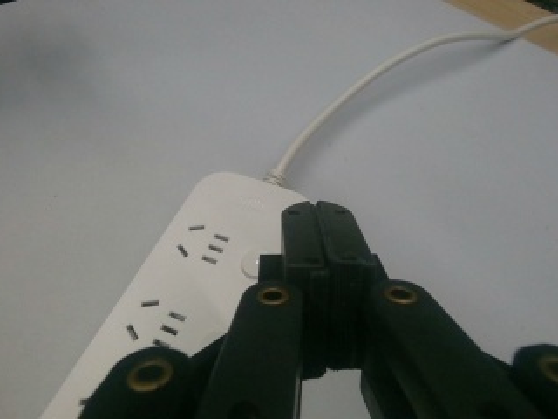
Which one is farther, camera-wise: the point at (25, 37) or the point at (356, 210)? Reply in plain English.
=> I'd go with the point at (25, 37).
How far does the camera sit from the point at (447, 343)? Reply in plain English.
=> Roughly 2.3 inches from the viewpoint.
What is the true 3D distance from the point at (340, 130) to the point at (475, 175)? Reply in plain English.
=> approx 3.7 inches
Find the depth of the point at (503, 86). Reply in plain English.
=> I'd estimate 11.8 inches.
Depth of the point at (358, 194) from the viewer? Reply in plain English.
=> About 9.5 inches.
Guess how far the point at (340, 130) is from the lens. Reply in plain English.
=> 10.8 inches.
